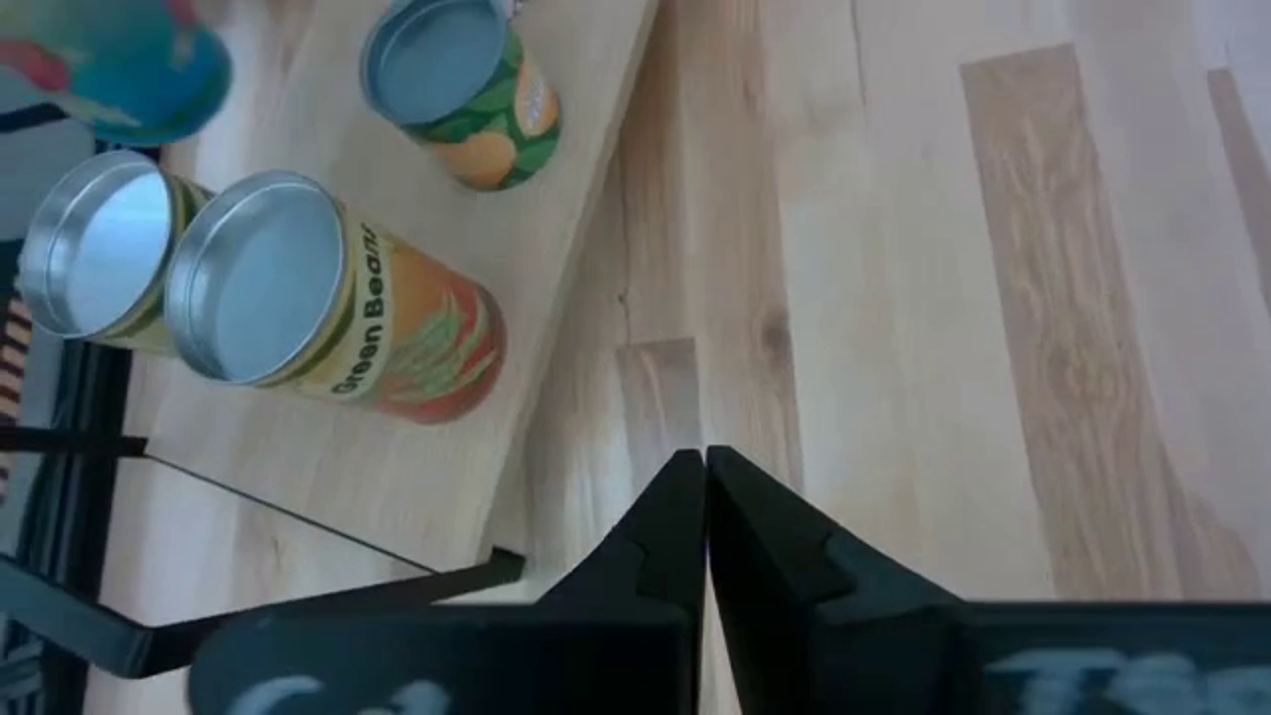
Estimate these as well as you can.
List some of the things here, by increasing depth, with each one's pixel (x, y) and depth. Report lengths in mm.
- small fruit can: [277, 283], 192 mm
- small fruit can: [98, 251], 215 mm
- blue container: [138, 72], 219 mm
- small fruit can: [453, 76], 244 mm

